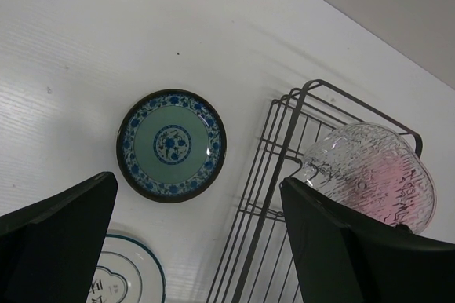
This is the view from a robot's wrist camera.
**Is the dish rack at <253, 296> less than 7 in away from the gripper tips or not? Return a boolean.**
False

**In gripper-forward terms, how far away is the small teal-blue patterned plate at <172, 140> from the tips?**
18.9 cm.

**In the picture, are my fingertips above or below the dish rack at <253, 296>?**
Above.

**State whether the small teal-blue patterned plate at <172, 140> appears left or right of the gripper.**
Left.

